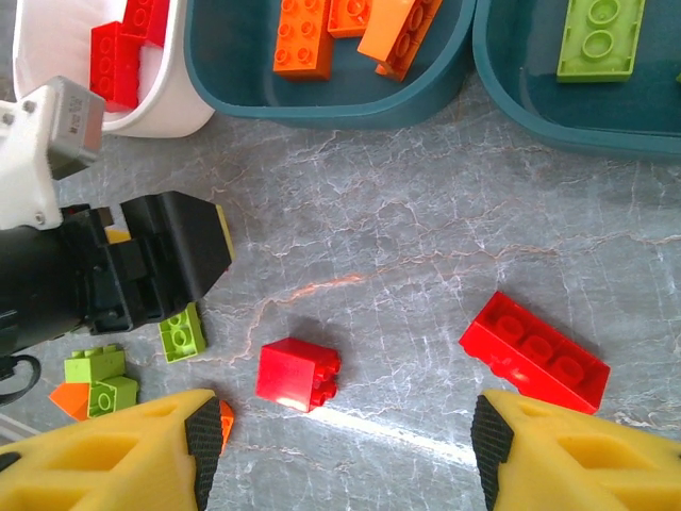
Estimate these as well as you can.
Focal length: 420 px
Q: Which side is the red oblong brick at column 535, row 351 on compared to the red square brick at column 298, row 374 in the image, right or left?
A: Right.
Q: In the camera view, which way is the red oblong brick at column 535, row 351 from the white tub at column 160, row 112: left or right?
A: Right.
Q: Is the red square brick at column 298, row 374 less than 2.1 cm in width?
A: No.
